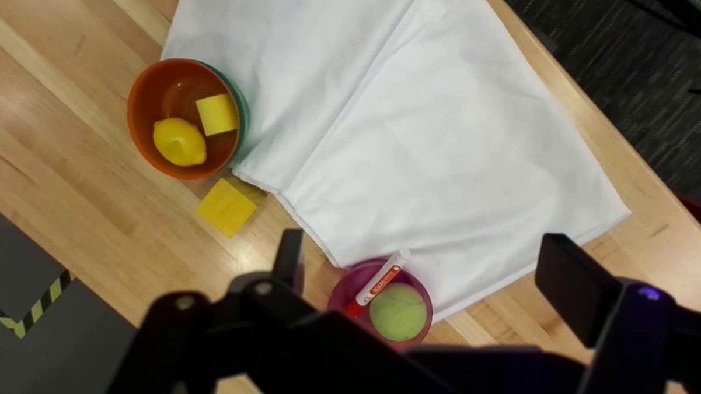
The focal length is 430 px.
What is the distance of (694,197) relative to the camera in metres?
1.453

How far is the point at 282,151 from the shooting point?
18.91 inches

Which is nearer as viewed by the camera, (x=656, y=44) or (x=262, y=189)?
(x=262, y=189)

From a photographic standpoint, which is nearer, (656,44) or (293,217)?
(293,217)

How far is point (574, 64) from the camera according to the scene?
1380mm

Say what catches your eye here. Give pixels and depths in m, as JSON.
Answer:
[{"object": "green ball", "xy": [397, 311], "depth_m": 0.467}, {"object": "green bowl", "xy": [241, 102], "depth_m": 0.439}, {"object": "lemon", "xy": [180, 141], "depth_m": 0.439}, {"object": "yellow block", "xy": [226, 208], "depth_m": 0.467}, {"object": "orange bowl", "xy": [170, 93], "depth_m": 0.471}, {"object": "wooden table", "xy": [59, 138], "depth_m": 0.510}]

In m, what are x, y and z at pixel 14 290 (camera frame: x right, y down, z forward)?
(-1.271, 0.356, 1.604)

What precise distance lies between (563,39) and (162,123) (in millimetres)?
1332

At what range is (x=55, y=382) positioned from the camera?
1688 mm

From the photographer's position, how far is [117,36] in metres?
0.477

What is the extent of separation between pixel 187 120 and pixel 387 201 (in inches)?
9.70

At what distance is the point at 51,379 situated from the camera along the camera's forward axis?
168.6 centimetres

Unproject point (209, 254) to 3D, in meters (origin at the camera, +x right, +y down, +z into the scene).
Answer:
(-0.176, 0.072, 0.531)

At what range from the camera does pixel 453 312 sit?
1.712 ft

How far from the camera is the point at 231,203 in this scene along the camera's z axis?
18.30 inches

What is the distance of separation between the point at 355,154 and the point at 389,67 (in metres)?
0.101

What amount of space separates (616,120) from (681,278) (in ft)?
3.557

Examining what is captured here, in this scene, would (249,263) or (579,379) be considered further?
(249,263)
